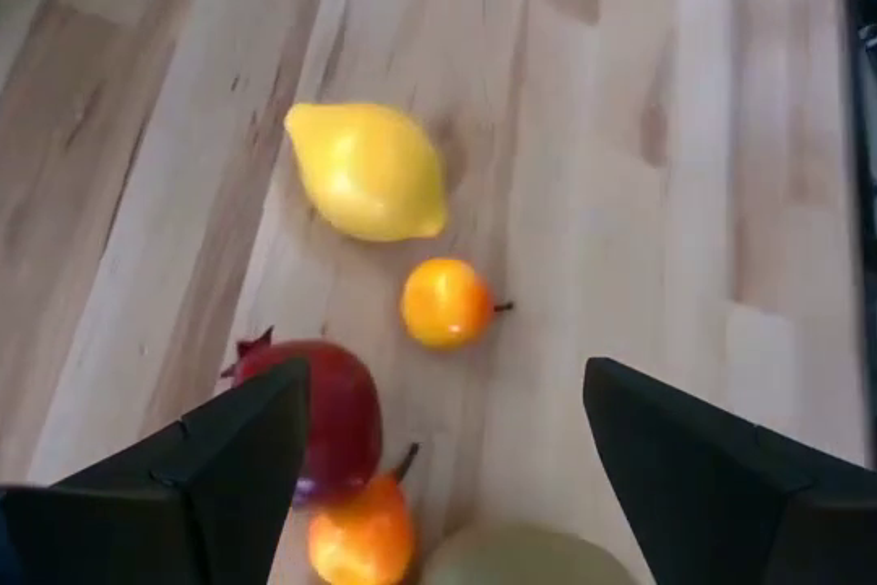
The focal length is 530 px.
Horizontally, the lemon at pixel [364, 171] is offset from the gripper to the left.
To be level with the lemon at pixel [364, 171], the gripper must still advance 7.4 cm.
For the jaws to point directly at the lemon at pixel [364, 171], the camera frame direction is up.
